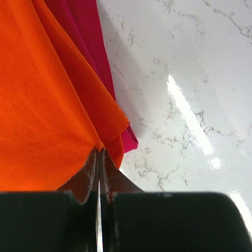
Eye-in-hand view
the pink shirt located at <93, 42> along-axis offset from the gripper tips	9.8 cm
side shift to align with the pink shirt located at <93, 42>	0.6 cm to the left
